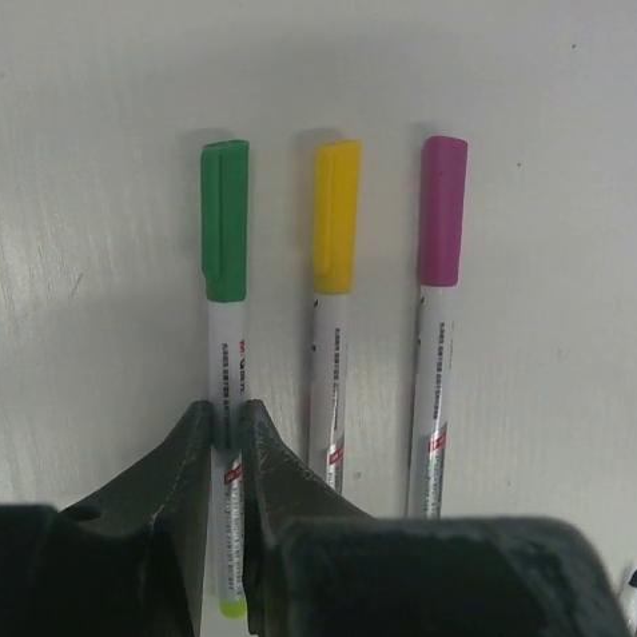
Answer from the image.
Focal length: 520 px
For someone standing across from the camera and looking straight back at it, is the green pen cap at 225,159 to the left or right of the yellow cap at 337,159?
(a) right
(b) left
a
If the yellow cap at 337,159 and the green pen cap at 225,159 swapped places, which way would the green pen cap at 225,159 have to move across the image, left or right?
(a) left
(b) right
b
